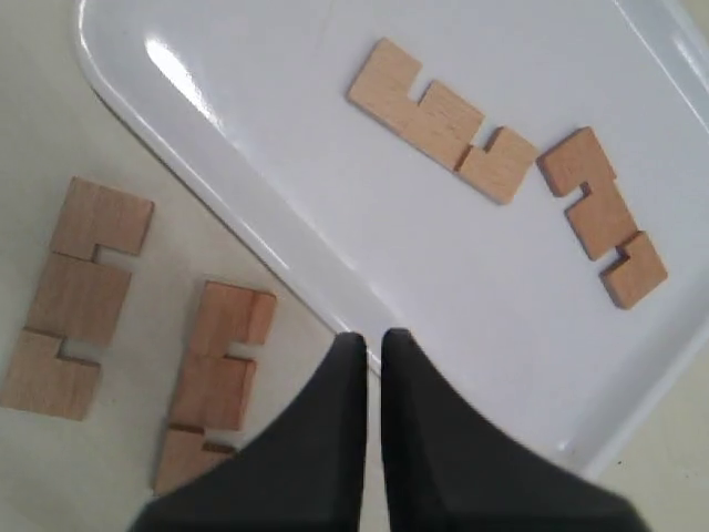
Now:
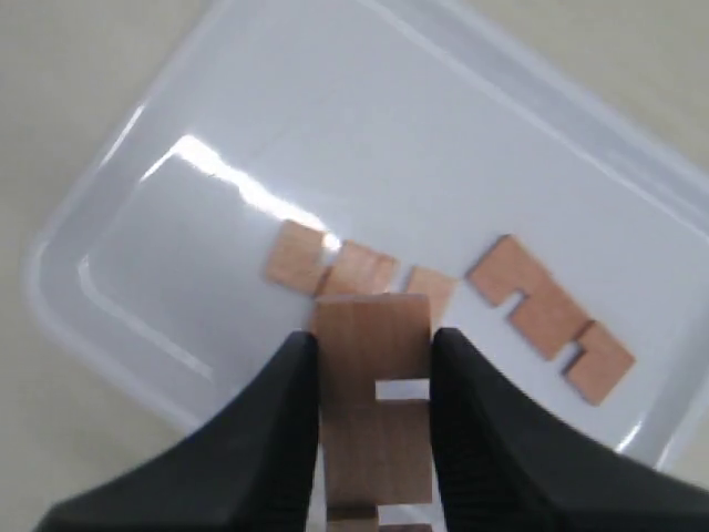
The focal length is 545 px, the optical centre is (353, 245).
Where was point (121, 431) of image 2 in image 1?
[153, 223]
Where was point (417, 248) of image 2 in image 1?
[504, 115]
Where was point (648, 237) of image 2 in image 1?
[701, 169]
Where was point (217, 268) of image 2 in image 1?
[299, 72]
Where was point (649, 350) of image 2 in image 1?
[674, 273]
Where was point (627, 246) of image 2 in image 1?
[683, 172]
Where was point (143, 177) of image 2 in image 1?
out of view
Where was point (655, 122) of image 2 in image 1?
out of view
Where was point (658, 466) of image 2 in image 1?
[661, 376]
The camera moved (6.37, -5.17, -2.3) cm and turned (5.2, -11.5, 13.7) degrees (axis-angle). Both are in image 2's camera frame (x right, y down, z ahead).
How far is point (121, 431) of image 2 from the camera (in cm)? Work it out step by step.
In image 1: (153, 223)
Lens distortion: small
Corrected for the turn = (153, 223) rotated by (-5.2, 11.5, -13.7) degrees = (275, 305)
Disparity in x = 275 - 121 = 154 px
Pixels from centre = 275 - 353 = -78 px
Depth = (focal length * move right - pixels from centre * move ahead) / disparity = (545 * 6.37 - (-78) * (-2.3)) / 154 = (3471.65 - 179.4) / 154 = 3292.25 / 154 = 21.4 cm
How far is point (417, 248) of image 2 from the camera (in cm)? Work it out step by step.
In image 1: (504, 115)
Lens distortion: small
Corrected for the turn = (504, 115) rotated by (-5.2, 11.5, -13.7) degrees = (592, 112)
Disparity in x = 592 - 417 = 175 px
Pixels from centre = 592 - 353 = 239 px
Depth = (focal length * move right - pixels from centre * move ahead) / disparity = (545 * 6.37 - 239 * (-2.3)) / 175 = (3471.65 - (-549.7)) / 175 = 4021.35 / 175 = 23.0 cm
